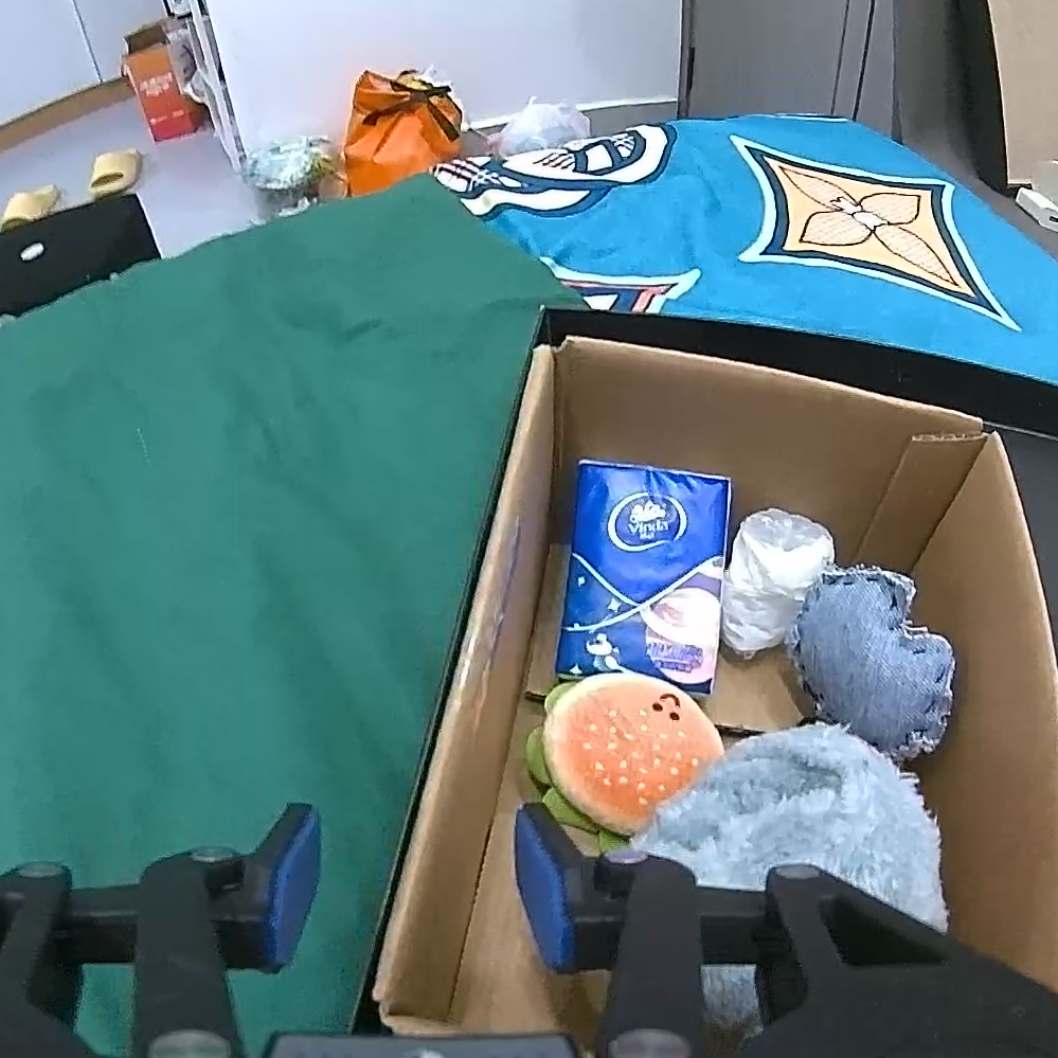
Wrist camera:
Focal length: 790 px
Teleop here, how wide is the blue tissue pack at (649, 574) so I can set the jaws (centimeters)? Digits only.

4.6

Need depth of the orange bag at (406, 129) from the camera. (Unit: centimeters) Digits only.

101.6

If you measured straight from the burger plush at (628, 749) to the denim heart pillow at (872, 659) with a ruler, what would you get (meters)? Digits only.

0.074

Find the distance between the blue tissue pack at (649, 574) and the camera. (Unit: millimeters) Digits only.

222

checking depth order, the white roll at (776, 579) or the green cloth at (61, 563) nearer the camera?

white roll

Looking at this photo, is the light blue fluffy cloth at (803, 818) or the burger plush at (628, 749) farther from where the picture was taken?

burger plush

